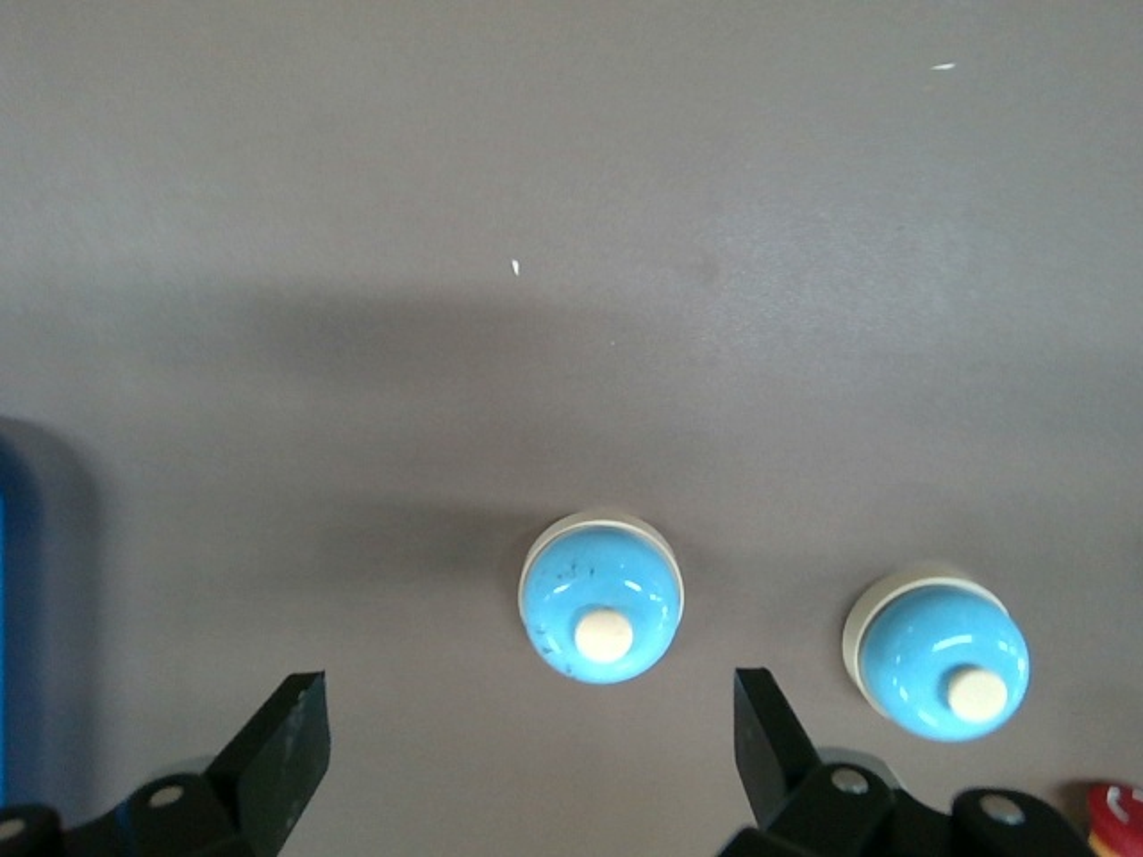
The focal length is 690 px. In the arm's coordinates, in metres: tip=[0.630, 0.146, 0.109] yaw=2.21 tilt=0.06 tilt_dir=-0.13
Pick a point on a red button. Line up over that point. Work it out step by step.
Red button: at (1115, 802)
Going straight down, the gripper lands at: (553, 561)
Error right in the picture ~ 0.224 m
Error up in the picture ~ -0.111 m
Picture right, in the arm's axes = (cos(yaw), sin(yaw)) = (cos(2.21), sin(2.21)) = (-0.597, 0.803)
Picture up, in the arm's axes = (-sin(yaw), cos(yaw)) = (-0.803, -0.597)
Move = error right * picture right + error up * picture up = 0.224 * (-0.597, 0.803) + (-0.111) * (-0.803, -0.597) = (-0.045, 0.246) m
Goal = tip + move = (0.630, 0.146) + (-0.045, 0.246) = (0.585, 0.392) m
Distance to move = sqrt((-0.045)**2 + 0.246**2) = 0.250 m
Lined up before the move (within 0.02 m)? 0.250 >= 0.02, so no
